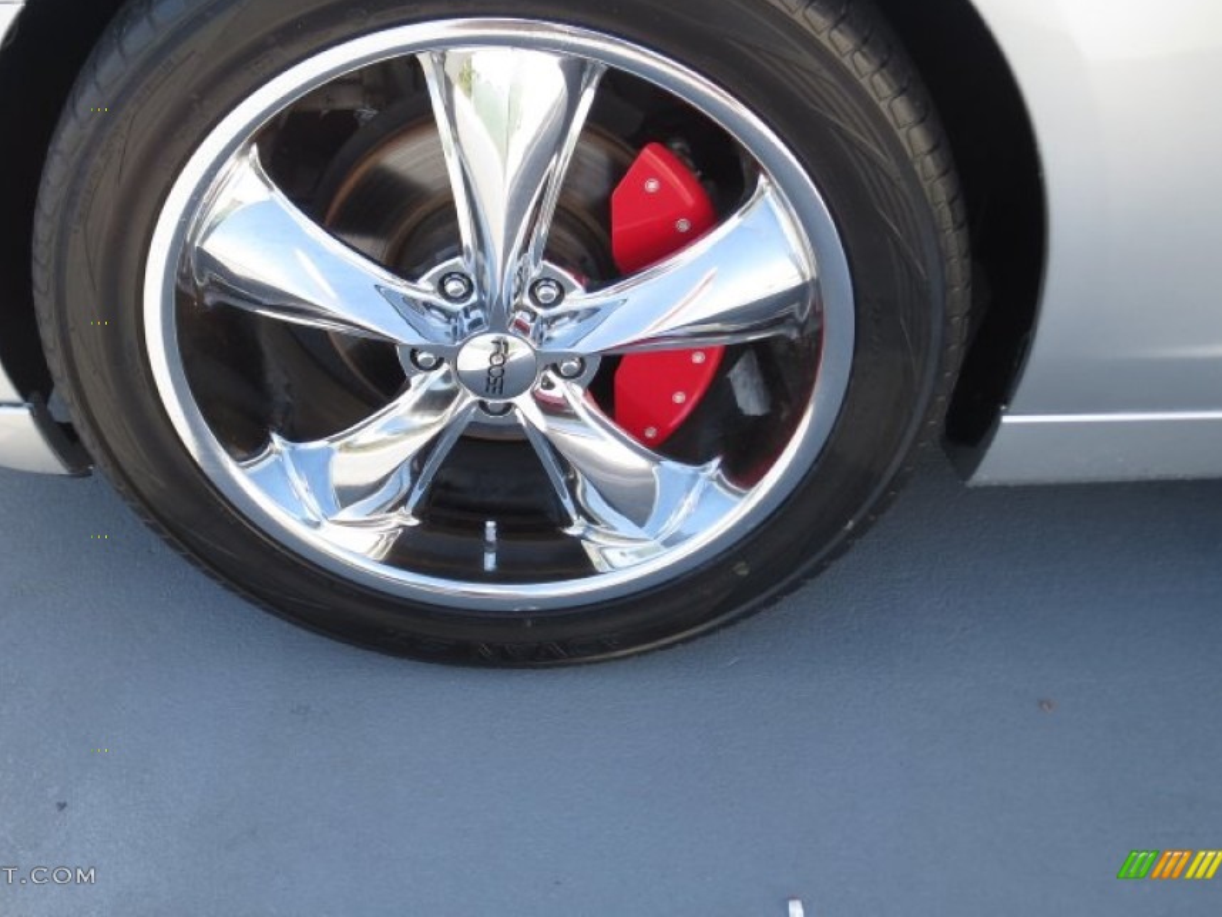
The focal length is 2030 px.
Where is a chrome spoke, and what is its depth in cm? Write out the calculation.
Location: (507, 151)
Endpoints: (500, 321), (513, 50)
Apparent size = √((513 − 500)² + (321 − 50)²) = 271 px
Real size ≈ 21.7 cm
Distance from the camera = focal length × real size ÷ apparent size = 2030 × 21.7 ÷ 271 = 162.5 cm
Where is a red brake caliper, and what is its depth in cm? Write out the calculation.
Location: (641, 245)
Endpoints: (658, 143), (658, 443)
Apparent size = 443 − 143 = 300 px
Real size ≈ 25.8 cm
Distance from the camera = focal length × real size ÷ apparent size = 2030 × 25.8 ÷ 300 = 174.6 cm
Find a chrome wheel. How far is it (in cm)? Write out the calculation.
Location: (487, 316)
Endpoints: (150, 264), (843, 375)
Apparent size = √((843 − 150)² + (375 − 264)²) = 702 px
Real size ≈ 59.9 cm
Distance from the camera = focal length × real size ÷ apparent size = 2030 × 59.9 ÷ 702 = 173.2 cm
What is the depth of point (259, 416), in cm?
179.3
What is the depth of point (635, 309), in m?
1.70
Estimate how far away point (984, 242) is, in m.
1.76
